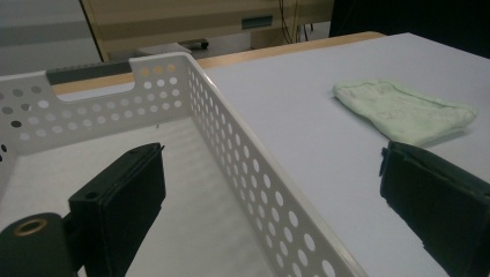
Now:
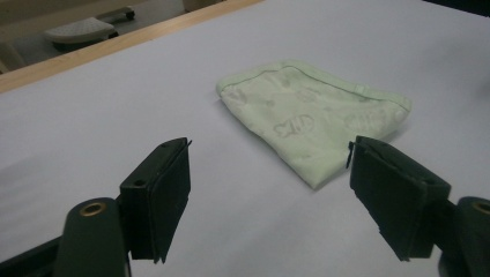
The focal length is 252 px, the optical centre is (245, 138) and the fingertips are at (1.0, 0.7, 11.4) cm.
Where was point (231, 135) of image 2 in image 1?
[344, 116]
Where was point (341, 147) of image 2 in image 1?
[426, 129]
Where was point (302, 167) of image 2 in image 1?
[398, 137]
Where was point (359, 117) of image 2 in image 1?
[439, 114]
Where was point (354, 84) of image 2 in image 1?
[433, 97]
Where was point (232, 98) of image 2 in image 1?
[346, 95]
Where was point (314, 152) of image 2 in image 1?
[407, 130]
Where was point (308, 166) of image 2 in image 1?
[403, 137]
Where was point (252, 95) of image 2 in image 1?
[359, 95]
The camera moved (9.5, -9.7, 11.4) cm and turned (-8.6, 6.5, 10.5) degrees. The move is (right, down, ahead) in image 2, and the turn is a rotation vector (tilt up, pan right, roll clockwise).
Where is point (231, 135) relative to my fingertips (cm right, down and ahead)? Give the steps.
Same point in image 1: (344, 116)
Lens distortion: small
Corrected for the turn = (344, 116) rotated by (8.6, -6.5, -10.5) degrees = (306, 64)
Parallax in x = 306 - 231 = 75 px
Pixels from centre = 306 - 245 = 61 px
Depth = (focal length · move right - pixels from centre · move ahead) / parallax = (252 · 9.5 - 61 · 11.4) / 75 = (2394 - 695.4) / 75 = 1698.6 / 75 = 22.6 cm
Right of the camera = (x - centre x) · depth / focal length = (231 - 245) · 22.6 / 252 = -1.3 cm
Down from the camera = (y - centre y) · depth / focal length = (135 - 138) · 22.6 / 252 = -0.3 cm
From the fingertips = (right, down, depth) - fingertips = (-1.3, -0.3, 22.6) - (1.0, 0.7, 11.4) = (-2.3, -1.0, 11.2) cm
Is that point where the fingertips would close? no
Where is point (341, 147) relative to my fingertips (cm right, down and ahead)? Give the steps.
Same point in image 1: (426, 129)
Lens distortion: small
Corrected for the turn = (426, 129) rotated by (8.6, -6.5, -10.5) degrees = (382, 64)
Parallax in y = 64 - 147 = -83 px
Pixels from centre = 64 - 138 = -74 px
Depth = (focal length · move down - pixels from centre · move ahead) / parallax = (252 · (-9.7) - (-74) · 11.4) / (-83) = (-2444.4 - (-843.6)) / (-83) = -1600.8 / (-83) = 19.3 cm
Right of the camera = (x - centre x) · depth / focal length = (341 - 245) · 19.3 / 252 = 7.4 cm
Down from the camera = (y - centre y) · depth / focal length = (147 - 138) · 19.3 / 252 = 0.7 cm
From the fingertips = (right, down, depth) - fingertips = (7.4, 0.7, 19.3) - (1.0, 0.7, 11.4) = (6.4, 0.0, 7.9) cm
Is that point where the fingertips would close? no
